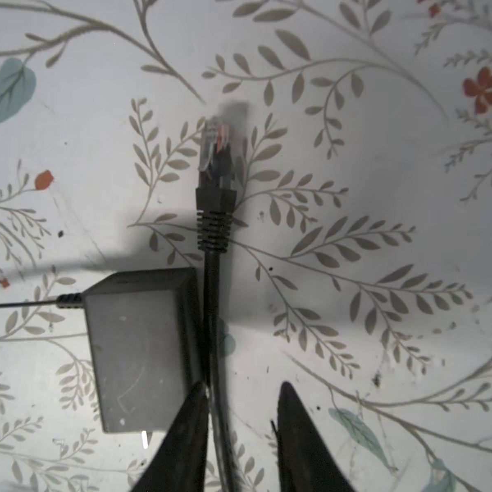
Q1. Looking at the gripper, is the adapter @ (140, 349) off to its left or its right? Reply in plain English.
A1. To bring the tool in line with the adapter @ (140, 349), nudge it left.

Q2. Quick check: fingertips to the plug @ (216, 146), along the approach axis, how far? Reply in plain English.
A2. The forward offset of the plug @ (216, 146) from the gripper's fingertips along the gripper's axis is 4.0 centimeters.

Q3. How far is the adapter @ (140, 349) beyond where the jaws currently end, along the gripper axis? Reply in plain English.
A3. Looking down the gripper's axis, the fingertips are behind the adapter @ (140, 349) by 0.6 centimeters.

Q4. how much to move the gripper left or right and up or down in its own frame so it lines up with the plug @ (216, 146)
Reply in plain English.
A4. Aligning the claw with the plug @ (216, 146) in the gripper's frame takes 0.8 centimeters to the left and 7.1 centimeters up.

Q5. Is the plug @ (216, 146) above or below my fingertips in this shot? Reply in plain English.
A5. The plug @ (216, 146) appears above the fingertips in the shot.

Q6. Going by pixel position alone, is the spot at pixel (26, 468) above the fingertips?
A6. No.

